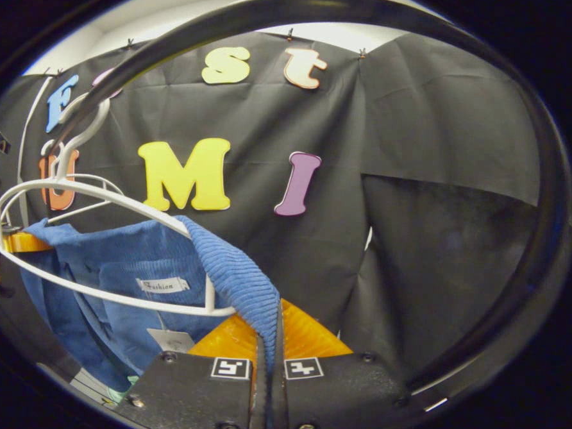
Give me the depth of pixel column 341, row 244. 33.7in.
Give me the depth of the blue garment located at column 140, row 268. 6.2in.
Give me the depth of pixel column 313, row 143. 28.6in.
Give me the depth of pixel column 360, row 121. 28.7in.
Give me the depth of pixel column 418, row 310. 19.4in.
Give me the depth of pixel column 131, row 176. 22.6in.
